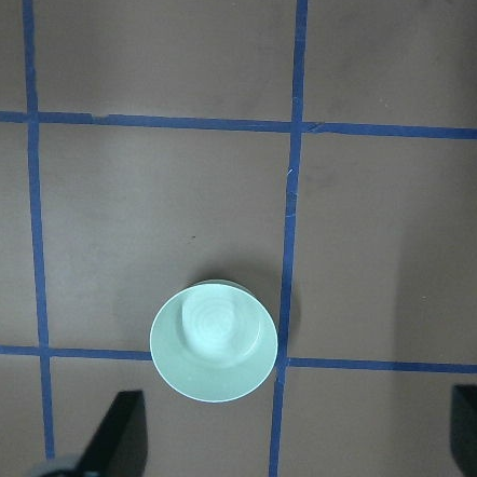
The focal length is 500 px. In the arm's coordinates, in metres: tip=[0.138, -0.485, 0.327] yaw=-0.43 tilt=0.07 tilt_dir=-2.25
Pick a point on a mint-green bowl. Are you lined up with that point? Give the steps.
Mint-green bowl: pixel (215, 340)
Going straight down, the gripper lands at: (277, 224)
Error right in the picture ≈ -0.065 m
Error up in the picture ≈ -0.122 m
Picture right, in the arm's axes = (cos(yaw), sin(yaw)) = (cos(-0.43), sin(-0.43)) = (0.909, -0.417)
Picture up, in the arm's axes = (-sin(yaw), cos(yaw)) = (0.417, 0.909)
Move = error right × picture right + error up × picture up = -0.065 × (0.909, -0.417) + (-0.122) × (0.417, 0.909) = (-0.110, -0.084) m
New position = tip + move = (0.138, -0.485) + (-0.110, -0.084) = (0.028, -0.569) m
Length of the move = √((-0.110)² + (-0.084)²) = 0.138 m
Lined up (within 0.02 m)? 0.138 ≥ 0.02, so no
